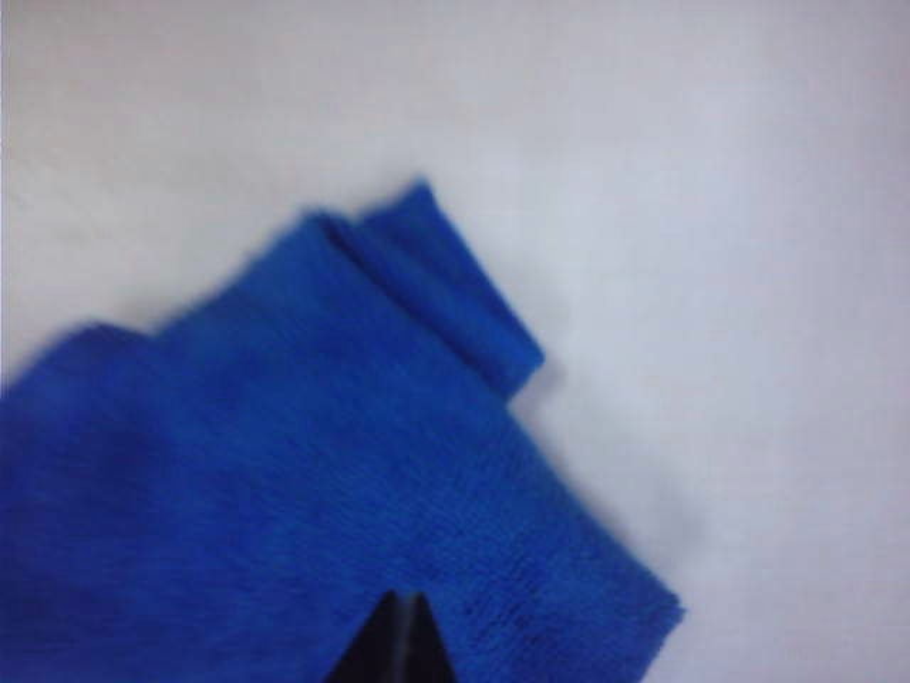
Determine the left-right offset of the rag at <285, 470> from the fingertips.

Left 3.4 centimetres

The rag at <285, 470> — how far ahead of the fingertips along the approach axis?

5.2 centimetres

